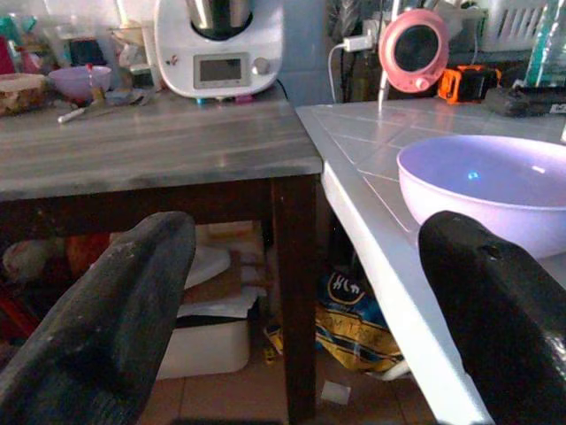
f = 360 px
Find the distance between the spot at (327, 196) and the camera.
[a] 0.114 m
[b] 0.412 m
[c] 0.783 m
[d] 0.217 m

b

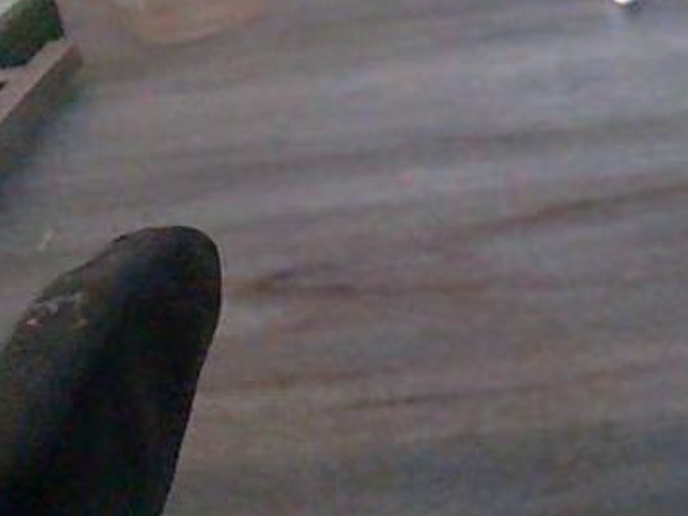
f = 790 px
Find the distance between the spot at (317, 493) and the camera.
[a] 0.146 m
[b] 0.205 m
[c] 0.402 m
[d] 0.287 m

a

